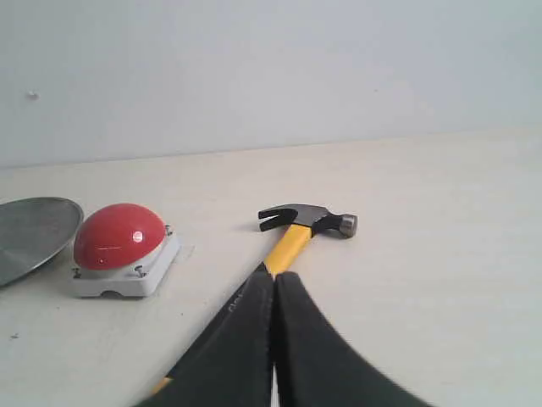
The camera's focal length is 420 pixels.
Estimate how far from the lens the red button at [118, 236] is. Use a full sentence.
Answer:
Along the camera's viewing axis, the red button at [118, 236] is 41.1 cm out.
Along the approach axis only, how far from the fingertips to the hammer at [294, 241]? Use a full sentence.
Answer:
Measured along the approach axis, the fingertips are short of the hammer at [294, 241] by 28.7 cm.
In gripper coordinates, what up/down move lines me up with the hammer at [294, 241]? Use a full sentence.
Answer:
In the gripper frame, the vertical correction needed to align with the hammer at [294, 241] is 13.0 cm down.
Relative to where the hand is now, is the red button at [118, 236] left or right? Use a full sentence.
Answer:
Measured against the claw, the red button at [118, 236] lies left.
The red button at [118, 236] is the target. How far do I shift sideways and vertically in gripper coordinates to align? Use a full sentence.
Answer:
To center the red button at [118, 236] on the tool axis, the gripper moves 14.6 cm to the left and 11.4 cm down.
